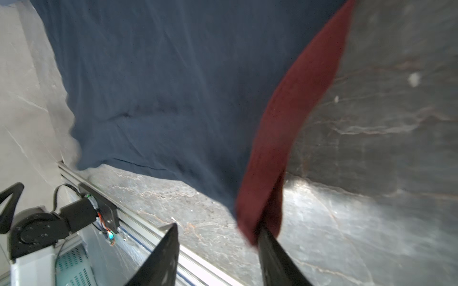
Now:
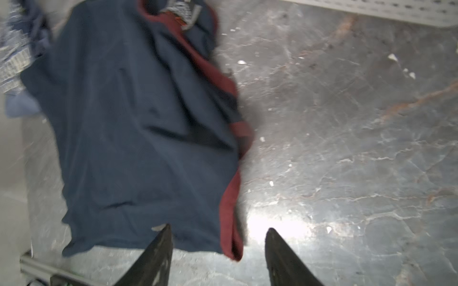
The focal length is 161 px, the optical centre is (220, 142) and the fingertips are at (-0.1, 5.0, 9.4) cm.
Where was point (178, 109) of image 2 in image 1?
out of view
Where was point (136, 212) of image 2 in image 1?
[135, 128]
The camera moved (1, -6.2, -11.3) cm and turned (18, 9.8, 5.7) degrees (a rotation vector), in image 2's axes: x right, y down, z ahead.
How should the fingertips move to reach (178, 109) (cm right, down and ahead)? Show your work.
Same point in image 1: out of view, so can't triangulate
Depth by eye ~ 21.6 cm
Right of the camera ~ -5.7 cm
Down from the camera ~ -4.1 cm
Offset = (right, down, depth) - fingertips = (-5.7, -4.1, 21.6) - (-0.1, 5.0, 9.4) = (-5.6, -9.1, 12.2) cm
Between the fingers? no
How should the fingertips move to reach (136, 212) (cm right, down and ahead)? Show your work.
Same point in image 1: (135, 128)
Lens distortion: small
Without the rotation = (135, 128) rotated by (-18, -9.8, -5.7) degrees = (94, 192)
Disparity in x = 94 - 136 = -42 px
Pixels from centre = 94 - 220 = -126 px
Depth = (focal length * move right - pixels from centre * move ahead) / disparity = (161 * 1 - (-126) * (-11.3)) / (-42) = (161 - 1423.8) / (-42) = -1262.8 / (-42) = 30.1 cm
Right of the camera ~ -15.8 cm
Down from the camera ~ 12.3 cm
Offset = (right, down, depth) - fingertips = (-15.8, 12.3, 30.1) - (-0.1, 5.0, 9.4) = (-15.7, 7.3, 20.7) cm
Between the fingers? no
